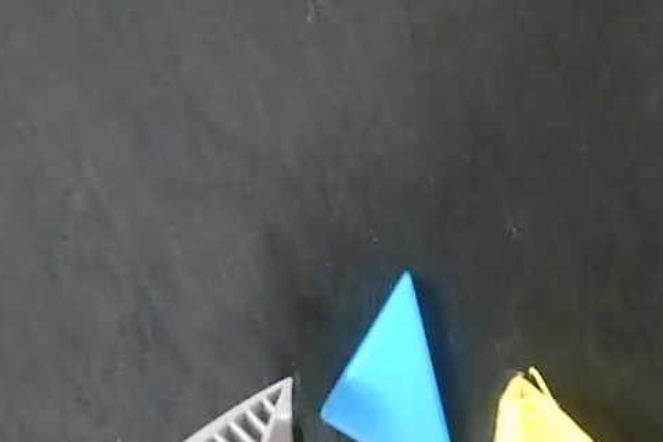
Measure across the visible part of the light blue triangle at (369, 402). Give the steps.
Real span ~ 2.5 cm
Endpoints: (320, 414), (438, 386)
Apparent span = sqrt((438 - 320)**2 + (414 - 386)**2) = 121 px
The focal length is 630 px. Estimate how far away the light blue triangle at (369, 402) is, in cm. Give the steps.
Distance = focal length * real span / apparent span = 630 * 2.5 / 121 = 13.0 cm
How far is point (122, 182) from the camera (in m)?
0.13
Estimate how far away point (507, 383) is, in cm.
13.1
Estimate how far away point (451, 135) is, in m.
0.13
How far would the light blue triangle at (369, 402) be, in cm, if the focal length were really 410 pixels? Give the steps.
Distance = focal length * real span / apparent span = 410 * 2.5 / 121 = 8.5 cm
